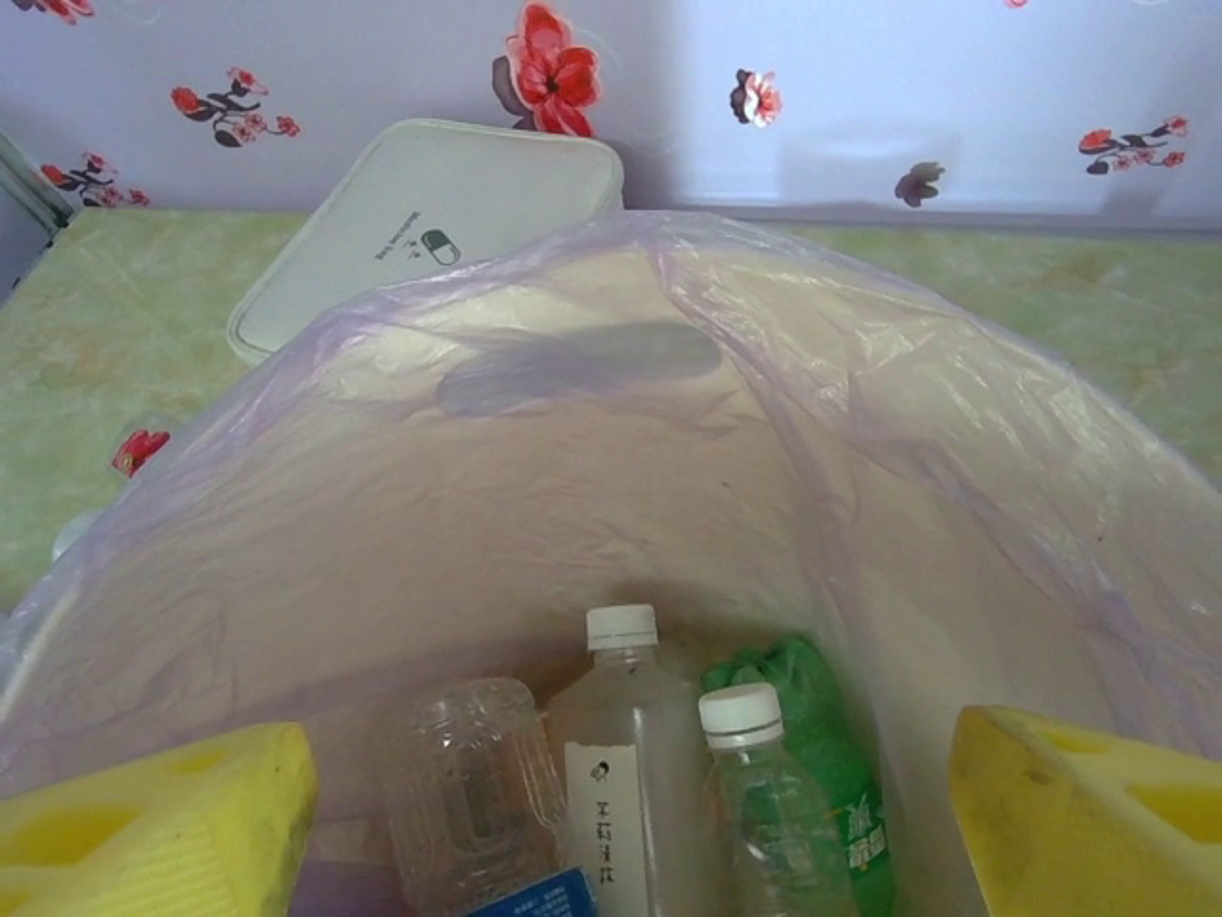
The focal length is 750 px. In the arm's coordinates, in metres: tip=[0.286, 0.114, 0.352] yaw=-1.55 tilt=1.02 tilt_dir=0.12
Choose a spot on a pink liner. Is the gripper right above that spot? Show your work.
Pink liner: at (573, 478)
Spot straight below the gripper: (728, 882)
Offset right in the image ≈ -0.040 m
Offset up in the image ≈ 0.128 m
Image right, in the arm's axes = (cos(yaw), sin(yaw)) = (cos(-1.55), sin(-1.55)) = (0.021, -1.000)
Image up, in the arm's axes = (-sin(yaw), cos(yaw)) = (1.000, 0.021)
Move = offset right × image right + offset up × image up = -0.040 × (0.021, -1.000) + 0.128 × (1.000, 0.021) = (0.127, 0.043) m
Target = tip + move = (0.286, 0.114) + (0.127, 0.043) = (0.413, 0.157) m
Distance to move = √(0.127² + 0.043²) = 0.134 m
Lined up (within 0.02 m)? 0.134 ≥ 0.02, so no
